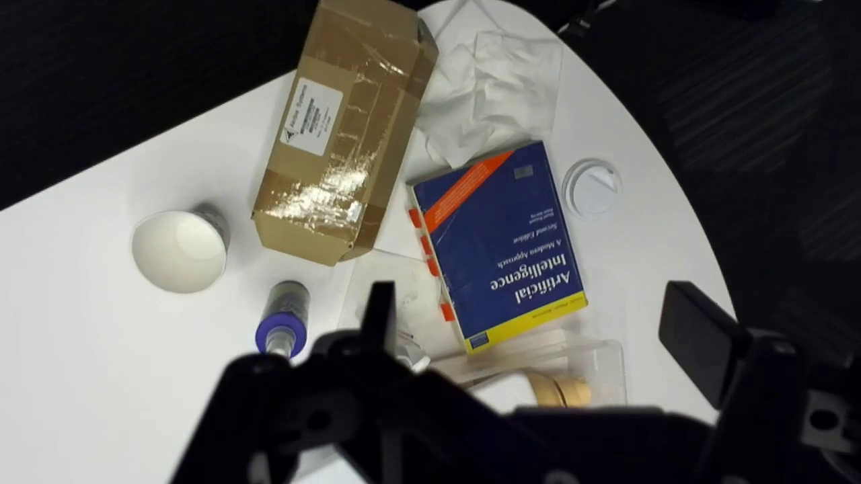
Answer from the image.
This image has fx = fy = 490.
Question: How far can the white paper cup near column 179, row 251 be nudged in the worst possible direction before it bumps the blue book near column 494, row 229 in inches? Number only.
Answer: 8.3

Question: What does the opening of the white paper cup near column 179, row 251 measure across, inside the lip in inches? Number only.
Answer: 3.0

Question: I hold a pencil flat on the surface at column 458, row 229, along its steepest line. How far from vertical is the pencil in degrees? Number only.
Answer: 89

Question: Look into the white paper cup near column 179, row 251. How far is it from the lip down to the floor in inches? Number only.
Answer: 4.1

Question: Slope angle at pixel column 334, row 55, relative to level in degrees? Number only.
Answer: 8

